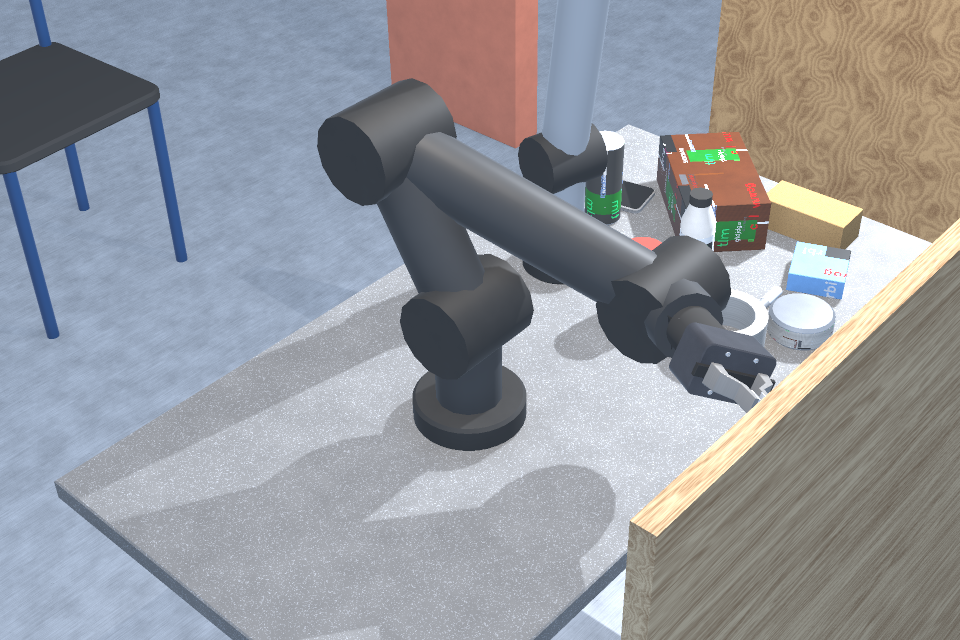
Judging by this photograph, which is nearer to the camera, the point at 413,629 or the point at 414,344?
the point at 413,629

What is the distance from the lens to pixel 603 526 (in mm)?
1454

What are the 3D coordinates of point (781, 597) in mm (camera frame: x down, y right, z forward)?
(216, 235, 1022)

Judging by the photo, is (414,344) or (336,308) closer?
(414,344)

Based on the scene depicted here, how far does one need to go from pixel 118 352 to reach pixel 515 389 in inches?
62.07

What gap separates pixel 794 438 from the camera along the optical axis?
894 mm

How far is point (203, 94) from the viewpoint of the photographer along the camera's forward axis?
3886 mm

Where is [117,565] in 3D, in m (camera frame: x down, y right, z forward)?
(0.452, -0.667, 2.417)

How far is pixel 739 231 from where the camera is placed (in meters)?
1.854

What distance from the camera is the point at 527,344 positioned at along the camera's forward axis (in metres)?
1.713

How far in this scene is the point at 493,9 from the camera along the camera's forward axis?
133.98 inches

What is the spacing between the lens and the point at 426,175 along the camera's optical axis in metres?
1.424

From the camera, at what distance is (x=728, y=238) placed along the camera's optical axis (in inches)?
73.23

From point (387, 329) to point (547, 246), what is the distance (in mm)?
378

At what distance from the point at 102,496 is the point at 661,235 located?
86.9 cm

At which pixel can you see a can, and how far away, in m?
[800,321], 1.685 m

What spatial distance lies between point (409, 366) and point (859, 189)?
0.981m

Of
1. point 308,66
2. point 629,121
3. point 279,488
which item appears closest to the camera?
point 279,488
